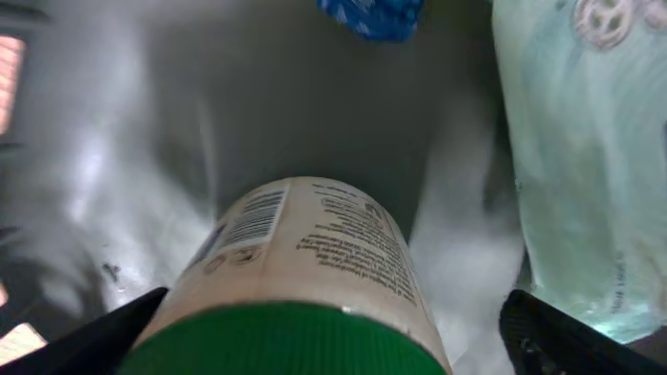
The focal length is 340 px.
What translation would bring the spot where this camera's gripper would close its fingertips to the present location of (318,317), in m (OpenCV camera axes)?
(-0.002, -0.012, -0.039)

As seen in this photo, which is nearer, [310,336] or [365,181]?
[310,336]

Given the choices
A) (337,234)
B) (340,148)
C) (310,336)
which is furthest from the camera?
(340,148)

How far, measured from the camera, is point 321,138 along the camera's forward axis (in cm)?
10.4

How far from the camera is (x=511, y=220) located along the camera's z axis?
0.376 feet

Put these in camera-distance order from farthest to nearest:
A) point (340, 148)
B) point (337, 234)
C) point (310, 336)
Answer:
point (340, 148)
point (337, 234)
point (310, 336)

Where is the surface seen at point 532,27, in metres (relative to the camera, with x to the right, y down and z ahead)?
(0.048, -0.039, 0.082)

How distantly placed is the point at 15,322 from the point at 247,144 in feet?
0.301

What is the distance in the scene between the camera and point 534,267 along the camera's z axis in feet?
0.366

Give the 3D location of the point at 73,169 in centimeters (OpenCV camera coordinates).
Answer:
(-8.1, -0.6, 10.3)

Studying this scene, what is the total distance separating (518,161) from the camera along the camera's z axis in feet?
0.331

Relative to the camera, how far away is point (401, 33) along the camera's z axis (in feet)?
0.292

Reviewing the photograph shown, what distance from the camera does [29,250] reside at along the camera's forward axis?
10.9cm

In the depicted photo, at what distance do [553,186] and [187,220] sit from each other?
0.377 feet

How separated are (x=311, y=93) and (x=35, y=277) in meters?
0.110

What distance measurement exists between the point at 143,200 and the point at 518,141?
118 millimetres

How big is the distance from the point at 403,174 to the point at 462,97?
0.029 m

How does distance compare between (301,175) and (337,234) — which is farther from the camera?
(301,175)

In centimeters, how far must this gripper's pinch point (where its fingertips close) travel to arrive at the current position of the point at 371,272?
3.0

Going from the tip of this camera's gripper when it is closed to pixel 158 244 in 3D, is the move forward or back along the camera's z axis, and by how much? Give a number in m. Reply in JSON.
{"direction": "forward", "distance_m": 0.022}

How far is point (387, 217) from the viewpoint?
4.19 inches

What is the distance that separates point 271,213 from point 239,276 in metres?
0.024

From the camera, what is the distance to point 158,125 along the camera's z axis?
10.2 centimetres

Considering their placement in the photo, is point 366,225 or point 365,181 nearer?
point 366,225

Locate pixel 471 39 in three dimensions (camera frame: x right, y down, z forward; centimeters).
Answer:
(3.8, -4.1, 9.4)

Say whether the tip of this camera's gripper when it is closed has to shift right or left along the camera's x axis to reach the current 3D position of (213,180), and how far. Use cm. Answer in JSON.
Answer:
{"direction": "left", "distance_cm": 3.9}

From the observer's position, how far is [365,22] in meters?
0.087
